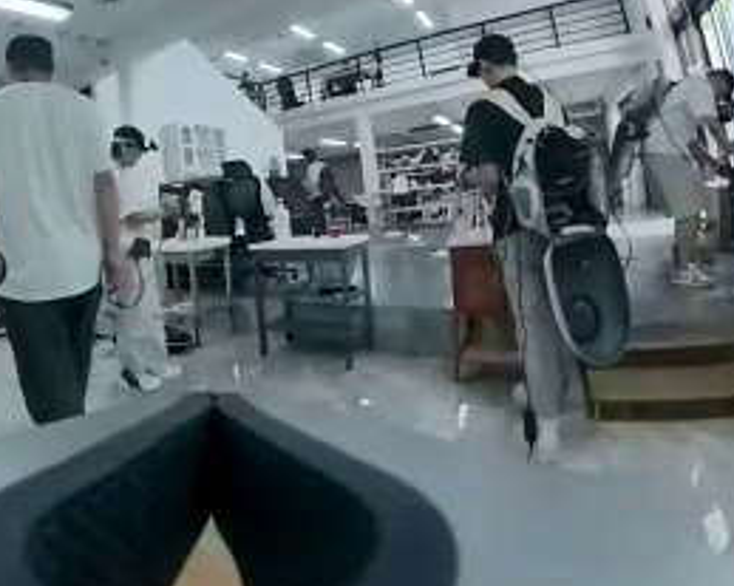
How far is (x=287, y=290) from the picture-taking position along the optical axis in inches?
119.31

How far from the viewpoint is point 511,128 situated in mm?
1597

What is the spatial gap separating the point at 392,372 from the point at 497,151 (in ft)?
4.81

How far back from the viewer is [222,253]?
3418 mm

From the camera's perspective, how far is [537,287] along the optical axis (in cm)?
169.7

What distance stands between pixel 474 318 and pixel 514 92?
53.96 inches

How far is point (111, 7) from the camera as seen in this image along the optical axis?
8.171 ft

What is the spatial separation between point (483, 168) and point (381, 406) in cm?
125.2

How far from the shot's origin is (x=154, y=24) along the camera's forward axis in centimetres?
283.9

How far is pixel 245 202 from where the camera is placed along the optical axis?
132.42 inches

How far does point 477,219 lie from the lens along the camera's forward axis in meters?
2.48

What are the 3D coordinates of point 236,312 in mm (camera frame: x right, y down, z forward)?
(-1052, 193, 3483)

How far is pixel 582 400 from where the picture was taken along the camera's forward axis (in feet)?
6.97

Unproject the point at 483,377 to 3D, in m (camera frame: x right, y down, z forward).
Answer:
(0.640, 0.471, 2.513)

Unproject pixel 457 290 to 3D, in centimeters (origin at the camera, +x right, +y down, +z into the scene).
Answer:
(47.3, -0.8, 236.2)
